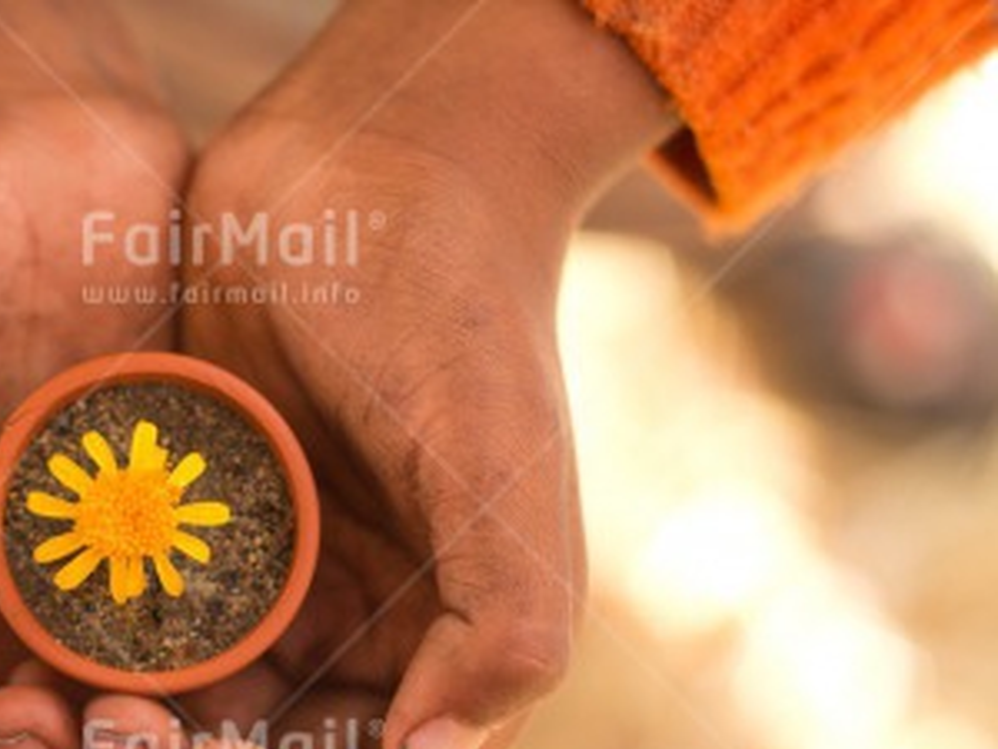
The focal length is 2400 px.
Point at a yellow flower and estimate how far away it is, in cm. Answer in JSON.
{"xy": [128, 514], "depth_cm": 34.3}
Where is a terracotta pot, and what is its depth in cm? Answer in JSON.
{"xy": [148, 374], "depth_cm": 35.6}
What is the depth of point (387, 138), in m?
0.364
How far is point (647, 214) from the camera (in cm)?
46.6
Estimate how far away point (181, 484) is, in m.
0.349
